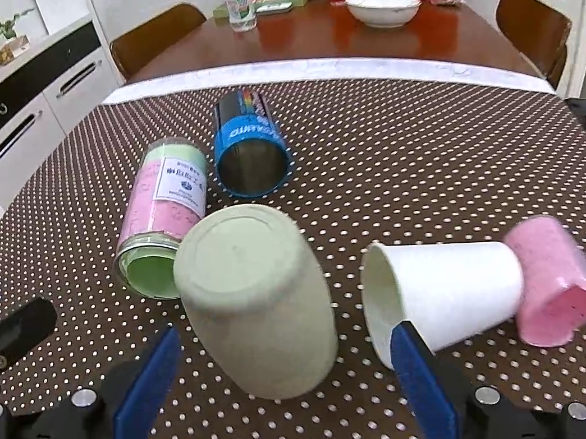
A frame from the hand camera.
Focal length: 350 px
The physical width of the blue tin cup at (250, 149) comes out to 64 mm.
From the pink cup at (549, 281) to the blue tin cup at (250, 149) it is 249 mm.
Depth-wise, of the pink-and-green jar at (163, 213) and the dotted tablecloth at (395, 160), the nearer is the pink-and-green jar.
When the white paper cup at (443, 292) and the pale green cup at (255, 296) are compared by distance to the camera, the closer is the pale green cup.
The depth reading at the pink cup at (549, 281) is 157 mm.
